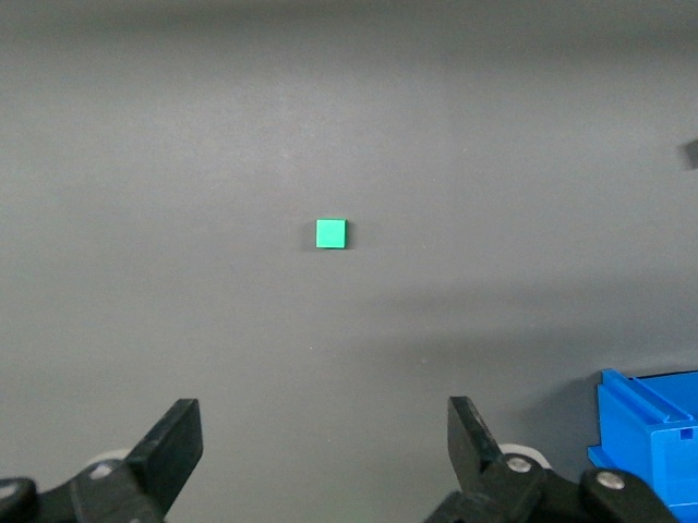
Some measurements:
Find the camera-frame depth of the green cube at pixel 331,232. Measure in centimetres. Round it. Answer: 54
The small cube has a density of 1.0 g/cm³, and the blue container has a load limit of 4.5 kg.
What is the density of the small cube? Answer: The small cube's density is 1.0 g/cm³.
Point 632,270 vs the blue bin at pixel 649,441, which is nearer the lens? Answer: blue bin at pixel 649,441
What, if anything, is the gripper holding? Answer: The gripper is not holding anything.
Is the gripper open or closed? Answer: It is open.
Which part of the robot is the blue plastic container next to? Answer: The right gripper finger
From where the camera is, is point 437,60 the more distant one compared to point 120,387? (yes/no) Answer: No
